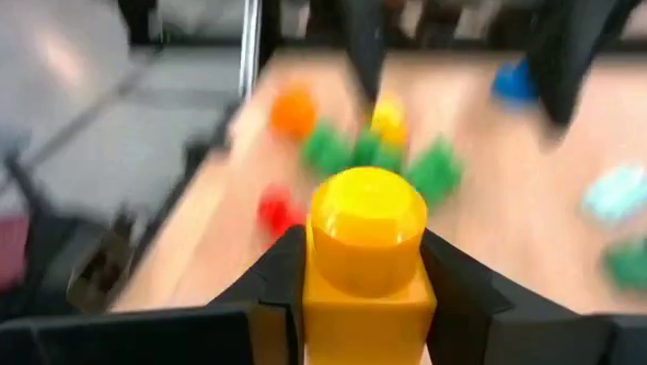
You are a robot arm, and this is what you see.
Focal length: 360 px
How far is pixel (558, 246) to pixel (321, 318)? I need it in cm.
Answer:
29.1 cm
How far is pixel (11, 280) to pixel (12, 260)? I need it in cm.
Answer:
3.3 cm
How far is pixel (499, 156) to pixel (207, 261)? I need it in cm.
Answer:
31.1 cm
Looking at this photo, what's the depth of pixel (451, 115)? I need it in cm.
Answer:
42.4 cm
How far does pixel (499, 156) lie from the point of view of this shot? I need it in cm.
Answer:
36.9 cm
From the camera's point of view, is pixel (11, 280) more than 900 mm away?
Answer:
nope
